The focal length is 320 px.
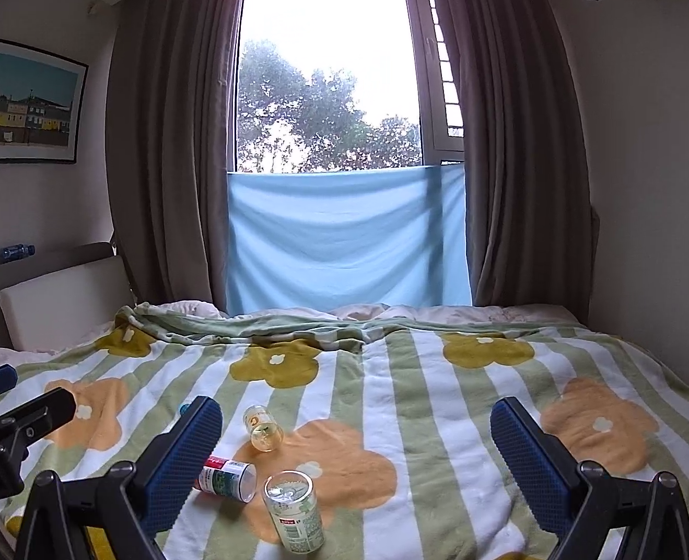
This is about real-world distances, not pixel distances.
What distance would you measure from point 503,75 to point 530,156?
355 millimetres

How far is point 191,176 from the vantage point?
3.698 feet

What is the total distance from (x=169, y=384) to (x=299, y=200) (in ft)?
3.023

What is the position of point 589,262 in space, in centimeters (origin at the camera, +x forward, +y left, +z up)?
(105.3, -101.4, 9.9)

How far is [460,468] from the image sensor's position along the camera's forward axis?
16.73 inches

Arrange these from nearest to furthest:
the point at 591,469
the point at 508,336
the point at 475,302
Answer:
the point at 591,469 → the point at 508,336 → the point at 475,302

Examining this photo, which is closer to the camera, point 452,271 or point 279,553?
point 279,553

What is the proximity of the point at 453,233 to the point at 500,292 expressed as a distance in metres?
0.333

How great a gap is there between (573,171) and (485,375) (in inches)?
39.80

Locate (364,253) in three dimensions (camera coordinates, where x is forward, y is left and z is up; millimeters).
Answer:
(1383, -87, 116)

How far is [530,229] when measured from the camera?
111.8 cm

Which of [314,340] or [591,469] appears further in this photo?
[314,340]

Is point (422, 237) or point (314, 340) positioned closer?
point (314, 340)

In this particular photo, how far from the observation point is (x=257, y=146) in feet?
4.434

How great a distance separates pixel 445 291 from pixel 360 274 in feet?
1.284

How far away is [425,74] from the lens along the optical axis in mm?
1213

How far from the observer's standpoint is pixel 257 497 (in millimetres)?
393

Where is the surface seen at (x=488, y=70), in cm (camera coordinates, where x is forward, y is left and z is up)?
(99.7, -56.1, 85.9)

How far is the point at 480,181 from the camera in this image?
1.135 m

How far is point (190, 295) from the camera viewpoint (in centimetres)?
122.5

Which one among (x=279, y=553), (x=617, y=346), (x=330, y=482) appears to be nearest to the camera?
(x=279, y=553)

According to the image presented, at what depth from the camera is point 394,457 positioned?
47.1cm

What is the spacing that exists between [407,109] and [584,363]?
1.234 meters
